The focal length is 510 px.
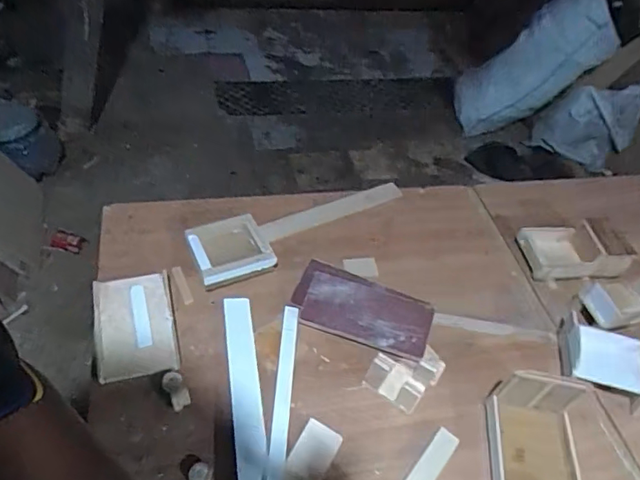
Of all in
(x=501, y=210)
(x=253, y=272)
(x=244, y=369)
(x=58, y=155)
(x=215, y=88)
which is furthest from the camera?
(x=215, y=88)

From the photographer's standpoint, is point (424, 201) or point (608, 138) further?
point (608, 138)

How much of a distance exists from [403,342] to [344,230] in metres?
0.290

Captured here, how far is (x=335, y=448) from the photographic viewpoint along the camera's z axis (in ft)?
2.379

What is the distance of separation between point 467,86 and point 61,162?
169.6 centimetres

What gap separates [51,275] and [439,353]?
1312 millimetres

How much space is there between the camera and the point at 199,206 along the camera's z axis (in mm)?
976

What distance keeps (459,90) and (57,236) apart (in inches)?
69.53

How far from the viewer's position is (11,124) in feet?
5.937

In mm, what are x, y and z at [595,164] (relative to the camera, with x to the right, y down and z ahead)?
(1219, -335, 2264)

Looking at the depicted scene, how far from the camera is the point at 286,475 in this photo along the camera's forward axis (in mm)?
679

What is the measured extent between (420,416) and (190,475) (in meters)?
0.346

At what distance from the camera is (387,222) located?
1038 millimetres

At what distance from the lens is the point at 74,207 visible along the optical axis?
71.15 inches

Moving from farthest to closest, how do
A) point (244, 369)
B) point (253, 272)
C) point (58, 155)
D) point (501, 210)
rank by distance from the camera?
point (58, 155)
point (501, 210)
point (253, 272)
point (244, 369)

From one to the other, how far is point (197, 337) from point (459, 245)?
0.531m

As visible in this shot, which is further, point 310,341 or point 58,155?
point 58,155

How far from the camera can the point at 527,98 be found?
231.3 centimetres

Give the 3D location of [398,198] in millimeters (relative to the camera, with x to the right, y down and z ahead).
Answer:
(162, -86, 1058)

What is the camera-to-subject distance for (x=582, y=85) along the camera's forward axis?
2.350 metres

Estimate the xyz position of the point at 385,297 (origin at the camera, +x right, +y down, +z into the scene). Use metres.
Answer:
(0.108, 0.094, 0.842)

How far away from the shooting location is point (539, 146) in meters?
2.292

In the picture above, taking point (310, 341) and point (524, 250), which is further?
point (524, 250)
